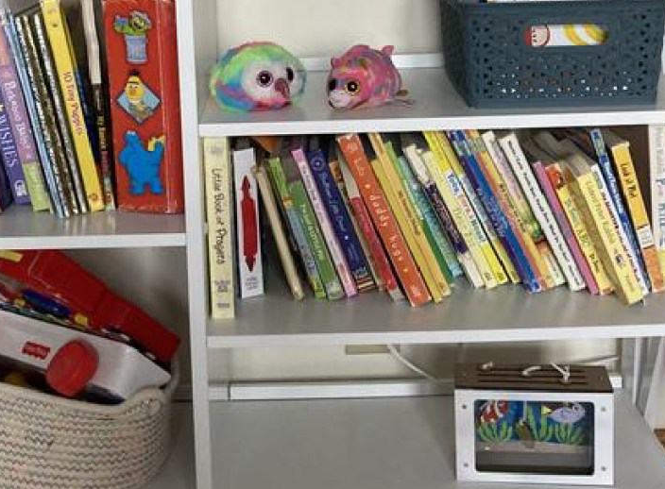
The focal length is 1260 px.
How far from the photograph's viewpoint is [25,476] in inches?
58.2

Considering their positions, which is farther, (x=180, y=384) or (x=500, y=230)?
(x=180, y=384)

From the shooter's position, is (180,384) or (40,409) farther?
(180,384)

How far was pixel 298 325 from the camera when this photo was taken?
4.64ft

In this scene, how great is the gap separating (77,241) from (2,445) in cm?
30

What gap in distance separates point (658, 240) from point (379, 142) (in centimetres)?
35

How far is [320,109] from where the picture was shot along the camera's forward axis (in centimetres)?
140

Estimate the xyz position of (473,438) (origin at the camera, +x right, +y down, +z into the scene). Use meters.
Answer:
(0.17, 0.23, 1.53)

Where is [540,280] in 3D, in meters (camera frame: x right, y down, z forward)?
(0.25, 0.04, 1.50)

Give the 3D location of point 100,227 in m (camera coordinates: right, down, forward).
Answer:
(-0.25, -0.02, 1.36)

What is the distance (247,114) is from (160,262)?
17.0 inches

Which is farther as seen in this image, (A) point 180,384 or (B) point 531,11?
(A) point 180,384

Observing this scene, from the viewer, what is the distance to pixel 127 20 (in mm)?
1339

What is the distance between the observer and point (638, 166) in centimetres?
152

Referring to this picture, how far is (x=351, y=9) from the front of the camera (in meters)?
1.65

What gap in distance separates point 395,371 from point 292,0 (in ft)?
1.78

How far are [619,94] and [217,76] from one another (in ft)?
1.44

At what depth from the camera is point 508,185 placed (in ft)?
4.83

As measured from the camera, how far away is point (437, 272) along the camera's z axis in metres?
1.48

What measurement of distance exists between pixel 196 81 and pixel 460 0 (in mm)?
342

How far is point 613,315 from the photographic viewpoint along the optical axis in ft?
4.66
